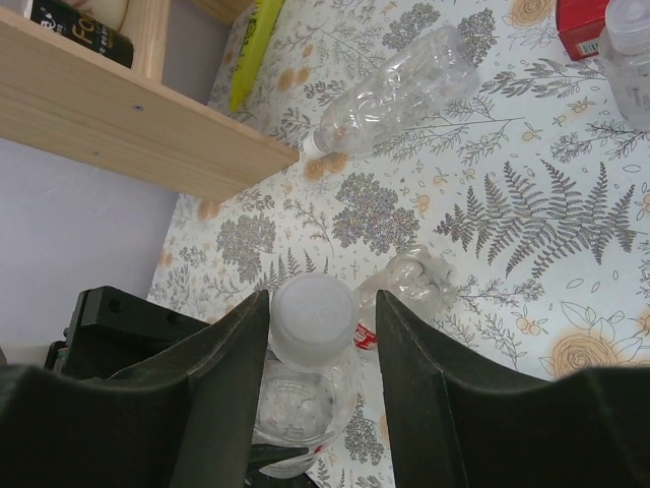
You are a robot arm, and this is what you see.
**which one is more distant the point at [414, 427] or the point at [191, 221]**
point at [191, 221]

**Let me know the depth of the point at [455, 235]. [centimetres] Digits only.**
37.2

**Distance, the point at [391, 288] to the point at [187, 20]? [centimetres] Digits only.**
69.0

